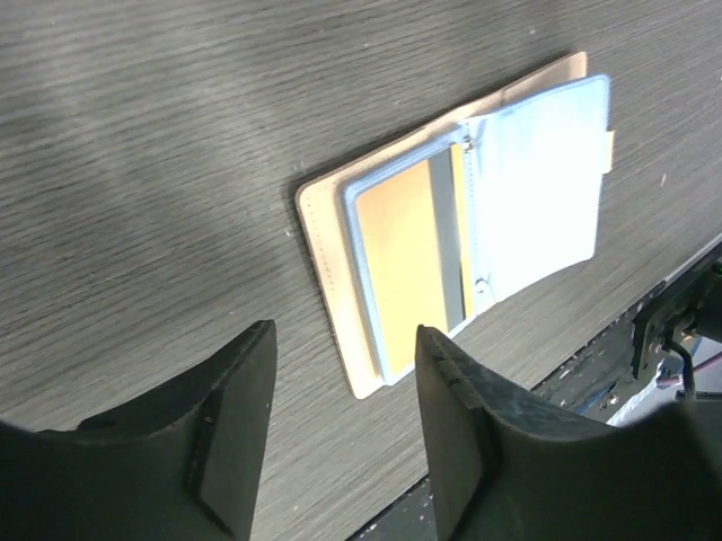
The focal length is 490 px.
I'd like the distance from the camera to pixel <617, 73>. 10.1 inches
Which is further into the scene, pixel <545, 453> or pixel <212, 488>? Pixel <212, 488>
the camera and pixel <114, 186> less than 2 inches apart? No
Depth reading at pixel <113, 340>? 5.6 inches
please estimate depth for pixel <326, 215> 6.6 inches
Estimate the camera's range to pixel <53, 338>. 5.2 inches
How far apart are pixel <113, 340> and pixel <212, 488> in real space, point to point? 3.2 inches
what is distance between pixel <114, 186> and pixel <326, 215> 2.6 inches
